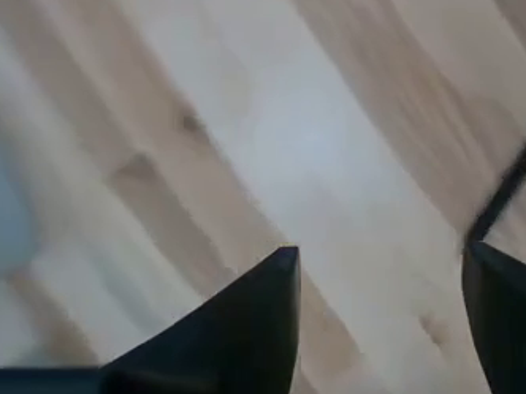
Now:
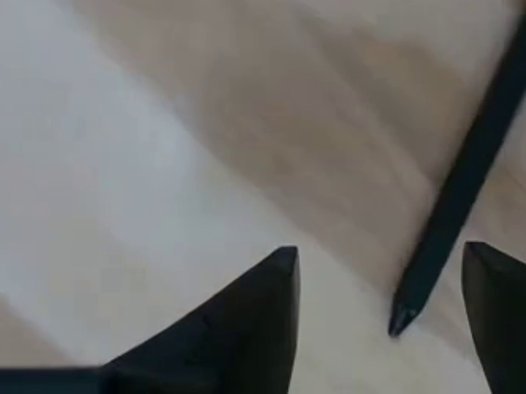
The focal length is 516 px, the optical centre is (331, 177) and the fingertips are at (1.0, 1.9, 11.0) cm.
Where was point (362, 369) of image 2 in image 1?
[441, 274]
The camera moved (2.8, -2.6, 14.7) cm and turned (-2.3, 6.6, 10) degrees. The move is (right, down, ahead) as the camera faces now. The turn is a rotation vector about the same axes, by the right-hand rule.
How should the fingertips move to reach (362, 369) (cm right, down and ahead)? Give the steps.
Match in image 1: (441, 274)
Lens distortion: small
Without the rotation = (441, 274) rotated by (2.3, -6.6, -10) degrees = (393, 236)
Disparity in y = 236 - 369 = -133 px
Pixels from centre = 236 - 177 = 59 px
Depth = (focal length * move down - pixels from centre * move ahead) / disparity = (516 * (-2.6) - 59 * 14.7) / (-133) = (-1341.6 - 867.3) / (-133) = -2208.9 / (-133) = 16.6 cm
Right of the camera = (x - centre x) * depth / focal length = (362 - 331) * 16.6 / 516 = 1.0 cm
Down from the camera = (y - centre y) * depth / focal length = (369 - 177) * 16.6 / 516 = 6.2 cm
Offset = (right, down, depth) - fingertips = (1.0, 6.2, 16.6) - (1.0, 1.9, 11.0) = (0.0, 4.3, 5.6) cm
Is that point where the fingertips would close? no
